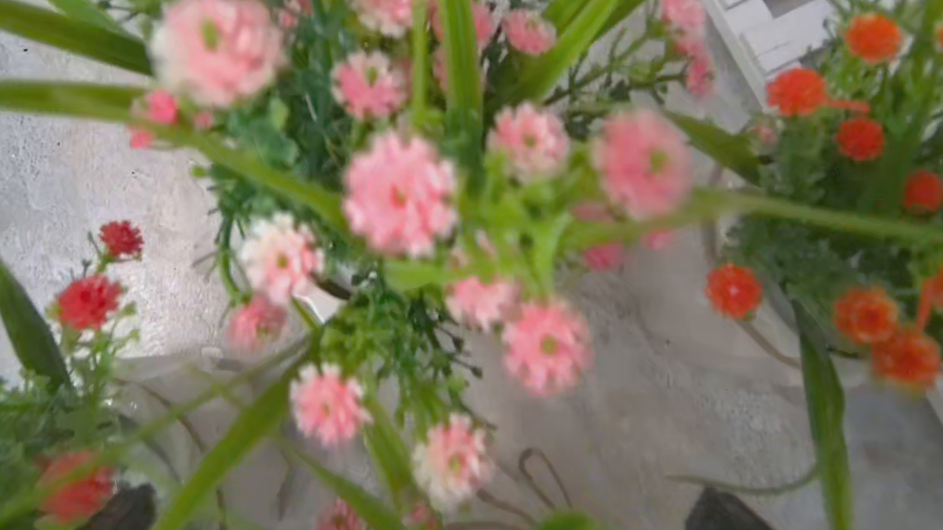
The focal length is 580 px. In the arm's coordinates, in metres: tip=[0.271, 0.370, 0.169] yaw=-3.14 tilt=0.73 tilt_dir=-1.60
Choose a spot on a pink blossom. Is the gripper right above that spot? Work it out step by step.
Pink blossom: pixel (218, 40)
Where the gripper would land: (413, 416)
Offset right in the image ≈ -0.021 m
Offset up in the image ≈ 0.048 m
Image right, in the arm's axes = (cos(yaw), sin(yaw)) = (cos(-3.14), sin(-3.14)) = (-1.000, -0.002)
Image up, in the arm's axes = (-sin(yaw), cos(yaw)) = (0.002, -1.000)
Move = offset right × image right + offset up × image up = -0.021 × (-1.000, -0.002) + 0.048 × (0.002, -1.000) = (0.021, -0.048) m
New position = tip + move = (0.271, 0.370) + (0.021, -0.048) = (0.292, 0.322) m
Distance to move = √(0.021² + (-0.048)²) = 0.052 m
Lined up (within 0.02 m)? 0.052 ≥ 0.02, so no
